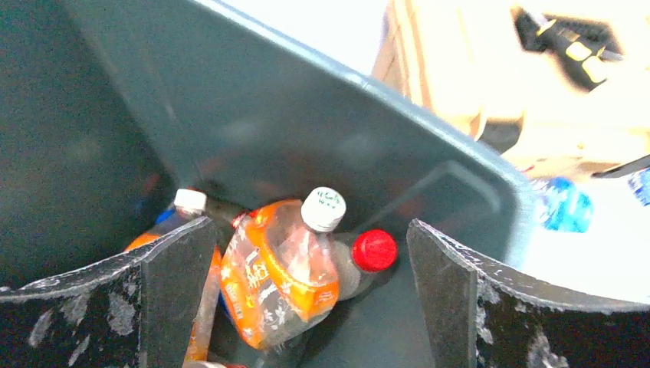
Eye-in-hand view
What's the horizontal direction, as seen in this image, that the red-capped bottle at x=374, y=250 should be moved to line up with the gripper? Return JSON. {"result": "left"}
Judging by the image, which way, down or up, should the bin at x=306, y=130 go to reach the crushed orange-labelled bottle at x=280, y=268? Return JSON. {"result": "down"}
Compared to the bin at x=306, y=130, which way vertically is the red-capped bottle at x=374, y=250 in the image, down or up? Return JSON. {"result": "down"}
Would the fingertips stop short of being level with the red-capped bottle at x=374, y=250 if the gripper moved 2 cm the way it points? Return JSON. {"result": true}
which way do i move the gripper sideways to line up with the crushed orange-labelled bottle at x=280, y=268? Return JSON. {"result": "left"}
